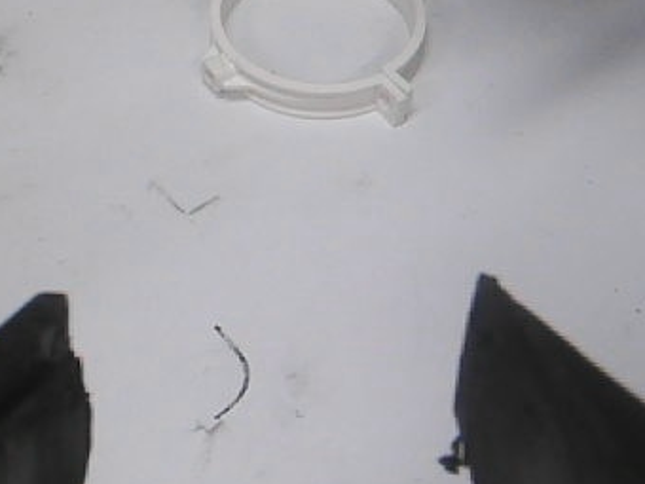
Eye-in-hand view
I want the one farther from the camera, the surface at (x=12, y=264) or the surface at (x=33, y=462). Use a full sentence.
Of the pair the surface at (x=12, y=264) and the surface at (x=33, y=462), the one farther out is the surface at (x=12, y=264).
What's the distance to the surface at (x=604, y=376) from the camera position? Use a full sentence.
The picture puts the surface at (x=604, y=376) at a depth of 9.7 centimeters.
What's the 3D distance the surface at (x=313, y=48) to the surface at (x=418, y=399)? Use a full sentence.
The 3D distance between the surface at (x=313, y=48) and the surface at (x=418, y=399) comes to 20.9 centimeters.
the surface at (x=203, y=223) further than 30 centimeters from cam
Yes.
How distant is the surface at (x=33, y=462) from the surface at (x=604, y=376)? Use a full sentence.
The straight-line distance between the surface at (x=604, y=376) and the surface at (x=33, y=462) is 5.8 centimeters.
